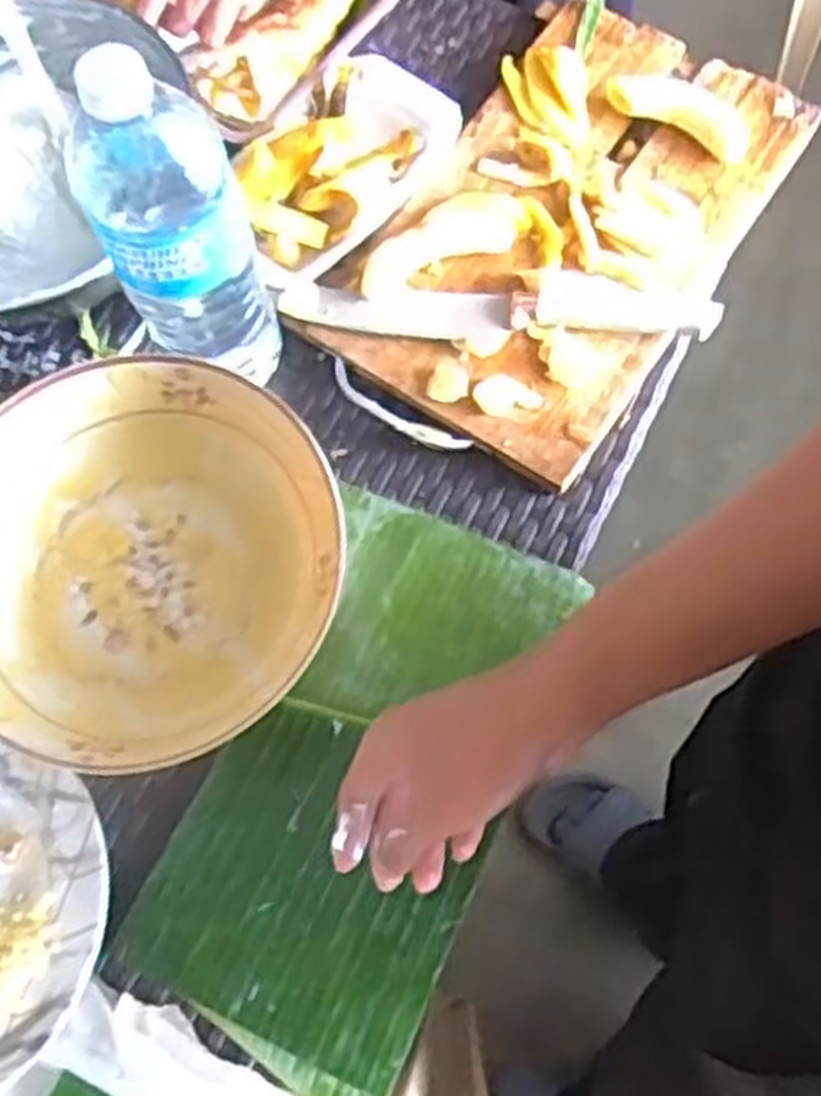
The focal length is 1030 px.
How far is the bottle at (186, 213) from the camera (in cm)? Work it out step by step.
Opposite edges: (113, 43), (227, 369)
Physical size ≈ 19.5 cm
Size in pixels = √((227 − 113)² + (369 − 43)²) = 345 px
Depth = focal length × physical size / size in pixels = 1030 × 19.5 / 345 = 58.2 cm
